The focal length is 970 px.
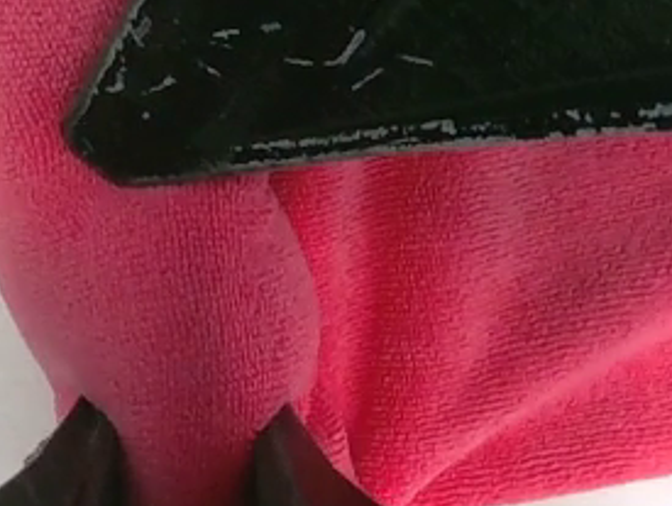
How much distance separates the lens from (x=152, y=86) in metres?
0.117

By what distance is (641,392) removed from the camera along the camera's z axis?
18.2 cm

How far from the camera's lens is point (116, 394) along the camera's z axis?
0.415 ft

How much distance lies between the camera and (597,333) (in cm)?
17.3

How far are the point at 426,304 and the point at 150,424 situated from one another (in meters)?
0.058

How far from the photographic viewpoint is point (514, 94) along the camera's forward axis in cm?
10.5

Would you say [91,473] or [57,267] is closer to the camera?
[91,473]

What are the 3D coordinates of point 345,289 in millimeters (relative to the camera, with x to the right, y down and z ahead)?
(1, 6, 162)

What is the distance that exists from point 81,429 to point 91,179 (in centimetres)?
3.3

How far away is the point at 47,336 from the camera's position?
0.428 feet

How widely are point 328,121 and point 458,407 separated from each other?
72 mm

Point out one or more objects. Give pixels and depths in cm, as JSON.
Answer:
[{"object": "pink-red towel", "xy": [617, 309], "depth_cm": 17.3}]

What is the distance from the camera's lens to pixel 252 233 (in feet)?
0.428

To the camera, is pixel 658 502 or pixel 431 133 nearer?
pixel 431 133

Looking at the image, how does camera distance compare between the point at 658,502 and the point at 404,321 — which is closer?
the point at 404,321

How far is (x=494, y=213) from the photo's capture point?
16.5cm

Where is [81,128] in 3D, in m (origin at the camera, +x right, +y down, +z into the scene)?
(-0.033, -0.016, 0.122)

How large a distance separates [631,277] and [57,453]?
0.106 meters
